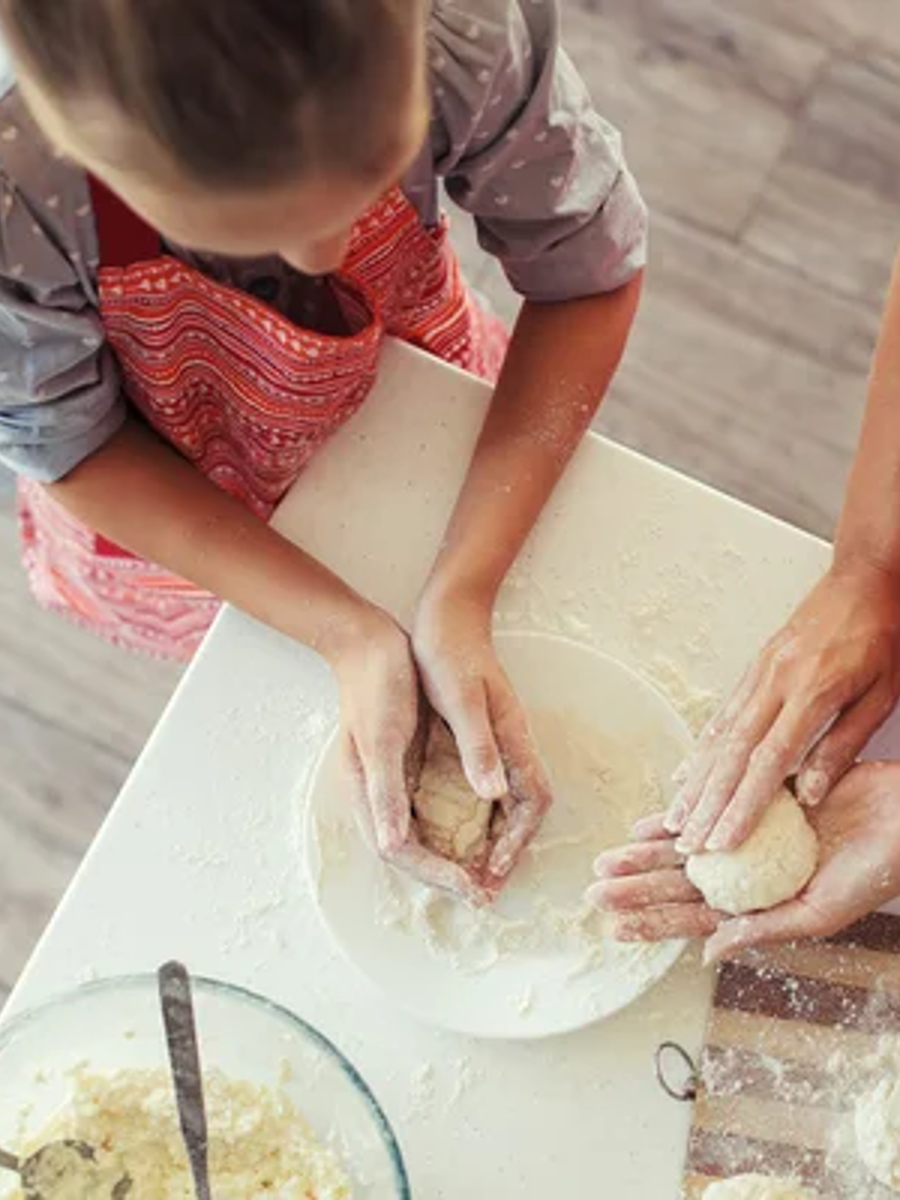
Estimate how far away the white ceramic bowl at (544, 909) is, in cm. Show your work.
Edge pixels: (506, 630), (506, 1040)
Physical size ≈ 26.2 cm
Apparent size = 1040 − 630 = 410 px
Focal length ≈ 1550 px
Distance from the camera = focal length × physical size ÷ apparent size = 1550 × 26.2 ÷ 410 = 99.0 cm
